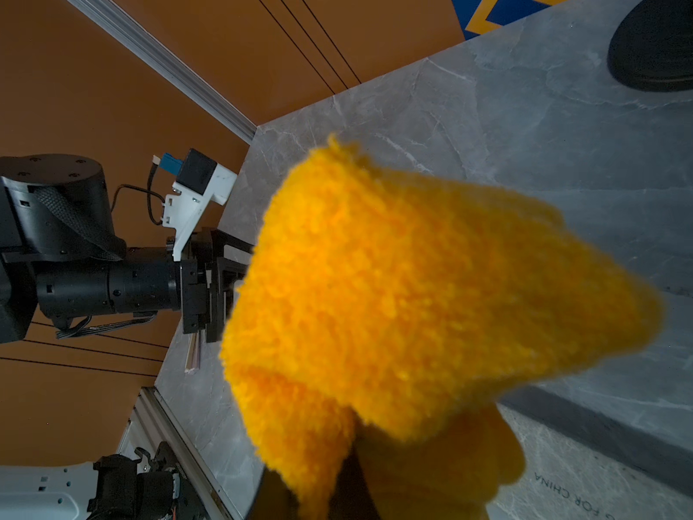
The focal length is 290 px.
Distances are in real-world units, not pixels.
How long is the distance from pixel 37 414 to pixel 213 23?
85.1cm

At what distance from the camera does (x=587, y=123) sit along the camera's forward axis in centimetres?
31.6

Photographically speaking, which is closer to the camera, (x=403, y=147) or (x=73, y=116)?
(x=403, y=147)

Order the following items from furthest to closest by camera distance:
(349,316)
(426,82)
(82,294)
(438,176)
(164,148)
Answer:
(164,148) → (426,82) → (438,176) → (82,294) → (349,316)

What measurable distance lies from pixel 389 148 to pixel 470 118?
0.391 ft

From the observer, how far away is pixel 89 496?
1.248ft

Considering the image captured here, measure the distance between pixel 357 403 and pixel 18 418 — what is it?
0.879 m

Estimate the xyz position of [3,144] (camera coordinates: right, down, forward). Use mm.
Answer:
(-658, -207, 484)

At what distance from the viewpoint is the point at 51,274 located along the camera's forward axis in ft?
0.692

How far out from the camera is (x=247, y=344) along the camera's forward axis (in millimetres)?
61

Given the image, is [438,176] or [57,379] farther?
[57,379]

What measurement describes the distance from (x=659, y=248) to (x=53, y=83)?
37.23 inches

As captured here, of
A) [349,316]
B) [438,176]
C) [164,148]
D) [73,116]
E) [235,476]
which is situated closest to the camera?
[349,316]

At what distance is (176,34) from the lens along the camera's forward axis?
0.603 metres

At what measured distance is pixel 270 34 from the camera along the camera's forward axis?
1.797 feet

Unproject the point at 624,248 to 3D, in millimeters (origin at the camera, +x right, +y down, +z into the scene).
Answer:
(228, -9, 268)

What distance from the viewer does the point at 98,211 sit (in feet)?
0.683

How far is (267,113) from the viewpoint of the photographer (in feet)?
2.546

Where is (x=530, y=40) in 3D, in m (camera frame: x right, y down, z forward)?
(0.228, -0.257, 0.388)

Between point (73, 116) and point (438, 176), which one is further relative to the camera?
point (73, 116)

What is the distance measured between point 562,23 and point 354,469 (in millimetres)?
500

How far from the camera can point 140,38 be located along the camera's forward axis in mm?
610

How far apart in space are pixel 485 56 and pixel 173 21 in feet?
2.027
